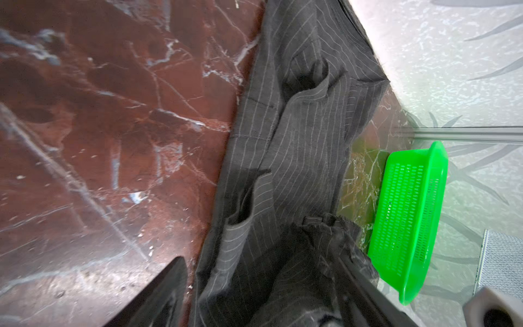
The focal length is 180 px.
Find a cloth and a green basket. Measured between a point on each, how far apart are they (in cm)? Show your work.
Cloth: at (315, 90), depth ≈ 22.4 cm
Green basket: at (414, 178), depth ≈ 42.9 cm
Gap in the image plane ≈ 31.8 cm
Depth gap = 42.9 − 22.4 = 20.5 cm
Straight-line distance = √(gap in the image plane² + depth gap²) = √(31.8² + 20.5²) = 37.8 cm
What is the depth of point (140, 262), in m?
0.166
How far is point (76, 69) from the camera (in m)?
0.127
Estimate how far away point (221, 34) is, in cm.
18.6
